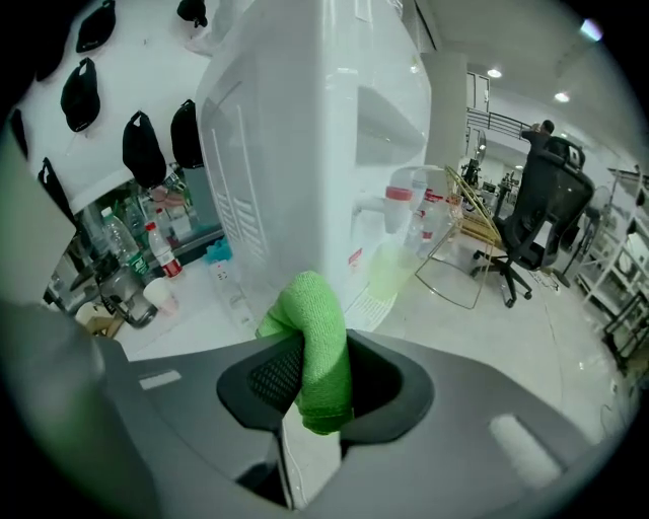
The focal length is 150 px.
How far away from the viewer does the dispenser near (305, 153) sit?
~70mm.

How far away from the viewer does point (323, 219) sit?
~89mm.

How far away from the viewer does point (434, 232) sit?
~1020mm.

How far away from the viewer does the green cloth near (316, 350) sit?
~90mm.

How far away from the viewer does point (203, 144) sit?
~158mm.

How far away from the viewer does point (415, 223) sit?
~700mm.

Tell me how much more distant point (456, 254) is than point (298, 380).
~1100mm.

